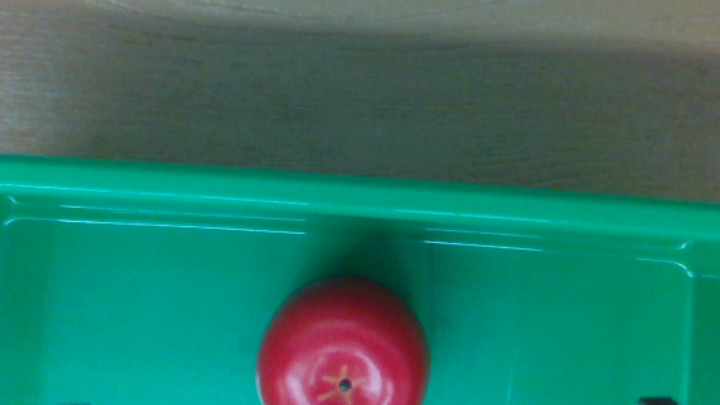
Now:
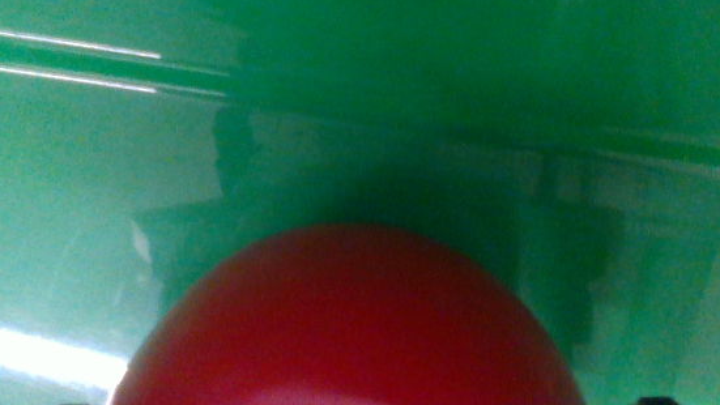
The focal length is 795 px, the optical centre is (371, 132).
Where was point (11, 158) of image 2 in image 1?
[203, 263]
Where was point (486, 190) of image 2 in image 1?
[393, 260]
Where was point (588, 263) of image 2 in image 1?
[437, 286]
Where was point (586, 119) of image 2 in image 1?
[429, 228]
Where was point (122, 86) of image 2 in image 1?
[246, 231]
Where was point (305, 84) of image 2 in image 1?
[318, 223]
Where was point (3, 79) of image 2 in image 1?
[199, 232]
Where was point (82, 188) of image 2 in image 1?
[232, 273]
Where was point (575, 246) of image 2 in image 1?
[431, 280]
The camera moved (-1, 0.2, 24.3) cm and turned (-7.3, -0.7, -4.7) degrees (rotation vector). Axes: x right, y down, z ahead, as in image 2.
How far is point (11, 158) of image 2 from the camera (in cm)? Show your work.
In image 1: (203, 263)
Lens distortion: small
Corrected for the turn = (203, 263) rotated by (7.3, 0.7, 4.7) degrees = (209, 147)
Parallax in x = 209 - 11 = 198 px
Pixels from centre = 209 - 371 = -162 px
Depth = (focal length · move right - pixels from centre · move ahead) / parallax = (795 · (-1) - (-162) · 24.3) / 198 = (-795 - (-3936.6)) / 198 = 3141.6 / 198 = 15.9 cm
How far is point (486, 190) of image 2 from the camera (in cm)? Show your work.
In image 1: (393, 260)
Lens distortion: small
Corrected for the turn = (393, 260) rotated by (7.3, 0.7, 4.7) degrees = (396, 160)
Parallax in x = 396 - 486 = -90 px
Pixels from centre = 396 - 371 = 25 px
Depth = (focal length · move right - pixels from centre · move ahead) / parallax = (795 · (-1) - 25 · 24.3) / (-90) = (-795 - 607.5) / (-90) = -1402.5 / (-90) = 15.6 cm
